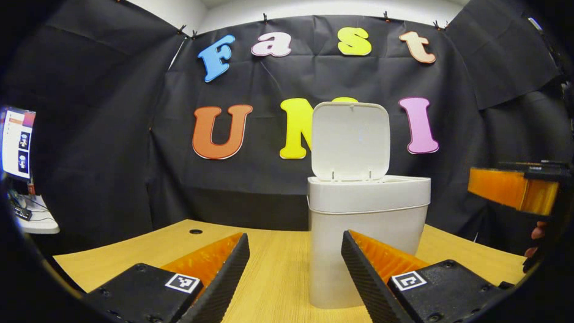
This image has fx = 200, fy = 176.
What's the distance from my viewpoint to the wooden table located at [275, 295]?
0.314 m
Who's closer to the camera, point [421, 63] or the white desktop bin located at [369, 230]?
The white desktop bin located at [369, 230]
Point [322, 186] is how far from the camera?
0.237 m
Along the viewing direction, how far away is point [295, 63]?
0.829 m
Tell me the distance from the viewpoint to point [132, 153].
0.714 m
I want to know how far the wooden table located at [275, 295] is from the white desktop bin located at [369, 230].
0.266 m
